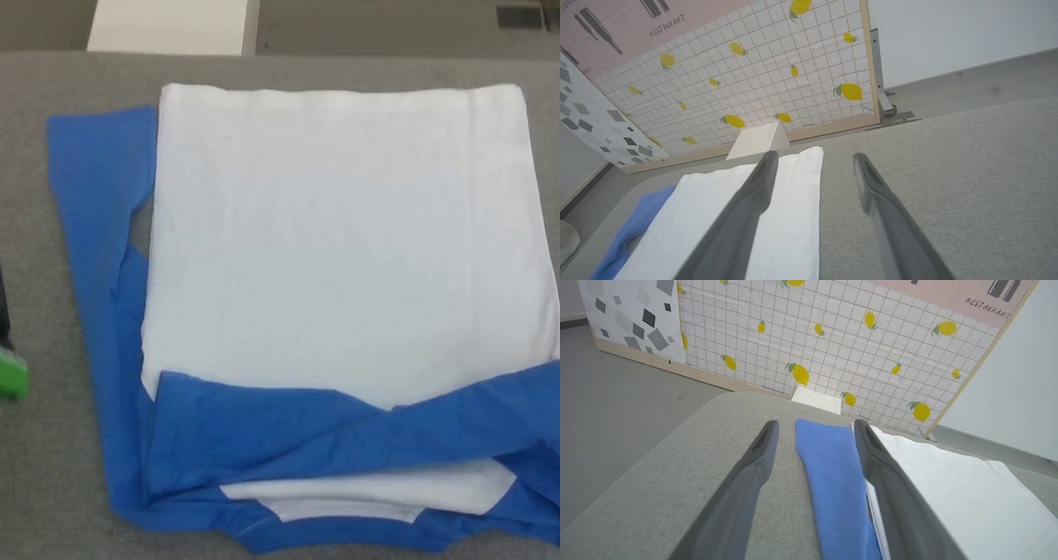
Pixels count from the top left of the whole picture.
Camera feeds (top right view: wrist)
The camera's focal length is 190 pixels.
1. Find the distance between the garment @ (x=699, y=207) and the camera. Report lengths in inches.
Roughly 14.0 inches
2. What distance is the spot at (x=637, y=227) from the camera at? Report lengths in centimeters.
Roughly 36.8 centimeters
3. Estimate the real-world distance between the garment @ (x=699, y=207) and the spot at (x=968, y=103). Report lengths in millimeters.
Roughly 1015 millimeters
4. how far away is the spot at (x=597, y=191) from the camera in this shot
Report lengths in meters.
Roughly 1.410 meters
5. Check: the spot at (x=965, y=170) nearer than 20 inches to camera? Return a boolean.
True
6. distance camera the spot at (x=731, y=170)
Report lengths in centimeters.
Roughly 41.7 centimeters
